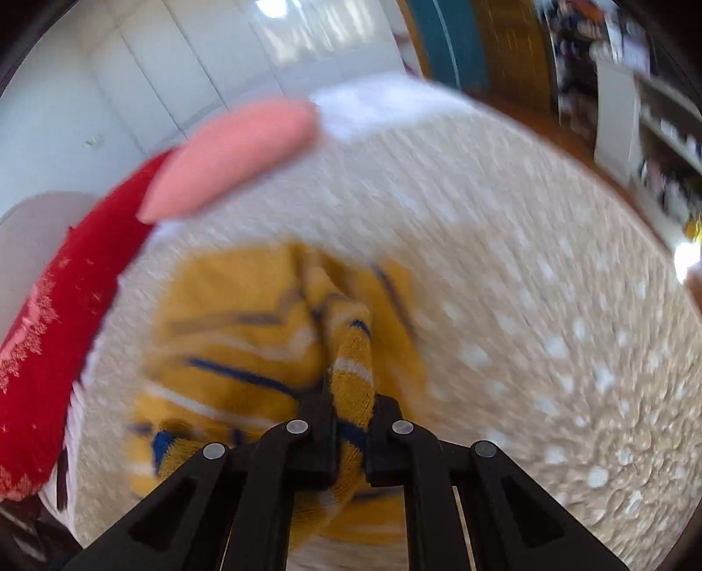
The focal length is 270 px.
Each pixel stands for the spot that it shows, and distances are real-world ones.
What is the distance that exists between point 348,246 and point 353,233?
19mm

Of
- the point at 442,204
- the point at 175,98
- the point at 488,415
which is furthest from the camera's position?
the point at 175,98

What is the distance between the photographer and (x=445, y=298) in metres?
0.183

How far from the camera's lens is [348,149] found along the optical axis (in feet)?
1.293

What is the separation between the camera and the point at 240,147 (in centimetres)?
38.4

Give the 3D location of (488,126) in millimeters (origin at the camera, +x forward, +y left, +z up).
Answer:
(303, -215, 261)

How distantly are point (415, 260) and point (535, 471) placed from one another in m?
0.177

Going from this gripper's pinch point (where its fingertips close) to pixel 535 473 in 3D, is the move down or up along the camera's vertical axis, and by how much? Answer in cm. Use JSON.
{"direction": "down", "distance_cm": 5.7}

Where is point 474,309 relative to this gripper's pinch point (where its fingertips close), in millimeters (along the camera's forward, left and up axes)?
(40, -86, 30)

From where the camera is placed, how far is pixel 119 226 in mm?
512

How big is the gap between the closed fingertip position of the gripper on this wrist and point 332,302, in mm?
36

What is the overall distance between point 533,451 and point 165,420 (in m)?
0.187

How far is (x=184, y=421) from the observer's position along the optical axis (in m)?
0.091

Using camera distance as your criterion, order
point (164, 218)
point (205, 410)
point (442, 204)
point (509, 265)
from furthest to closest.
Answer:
point (164, 218) > point (442, 204) > point (509, 265) > point (205, 410)

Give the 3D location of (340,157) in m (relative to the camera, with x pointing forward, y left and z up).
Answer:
(0.382, 0.007, 0.223)

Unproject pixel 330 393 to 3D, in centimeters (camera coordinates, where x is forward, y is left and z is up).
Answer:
(8.9, 0.5, -3.2)

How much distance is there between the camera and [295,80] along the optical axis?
1388 mm

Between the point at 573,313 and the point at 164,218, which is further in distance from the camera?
the point at 164,218

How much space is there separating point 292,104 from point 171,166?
0.935ft

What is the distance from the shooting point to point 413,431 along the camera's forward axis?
0.232ft

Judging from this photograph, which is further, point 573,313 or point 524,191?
point 524,191

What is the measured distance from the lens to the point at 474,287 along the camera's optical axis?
17.9cm

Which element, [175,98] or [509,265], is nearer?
[509,265]

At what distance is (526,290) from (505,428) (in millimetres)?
97

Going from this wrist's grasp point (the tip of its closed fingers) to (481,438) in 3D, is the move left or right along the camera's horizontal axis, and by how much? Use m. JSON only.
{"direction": "right", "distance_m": 0.074}

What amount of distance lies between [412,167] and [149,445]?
36.1 centimetres

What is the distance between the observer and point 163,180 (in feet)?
1.407
